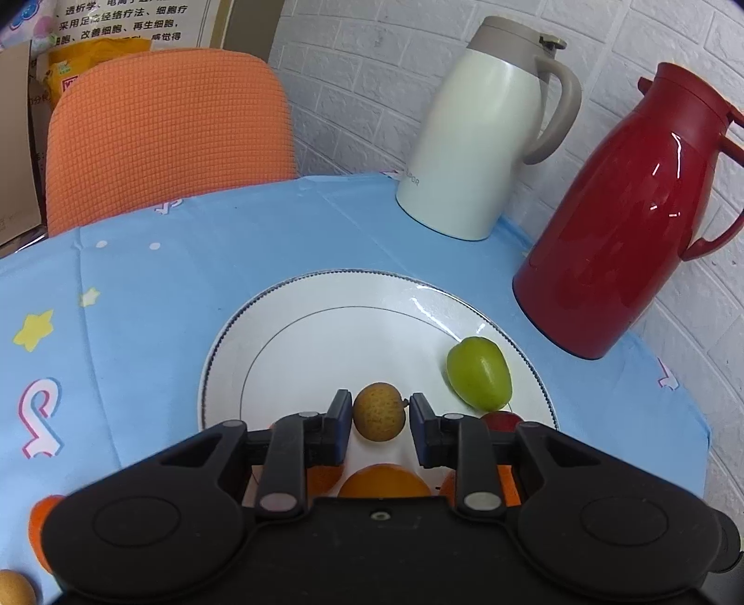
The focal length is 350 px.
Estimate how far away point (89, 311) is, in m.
0.175
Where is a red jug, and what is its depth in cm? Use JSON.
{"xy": [628, 224], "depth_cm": 22.0}
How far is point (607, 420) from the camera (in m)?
0.247
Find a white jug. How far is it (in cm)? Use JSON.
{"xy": [470, 140], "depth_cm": 30.4}
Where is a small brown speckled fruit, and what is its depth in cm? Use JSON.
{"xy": [380, 412], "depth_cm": 14.7}
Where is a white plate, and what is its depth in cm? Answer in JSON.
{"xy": [326, 335], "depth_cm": 21.5}
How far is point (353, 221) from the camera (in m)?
0.342
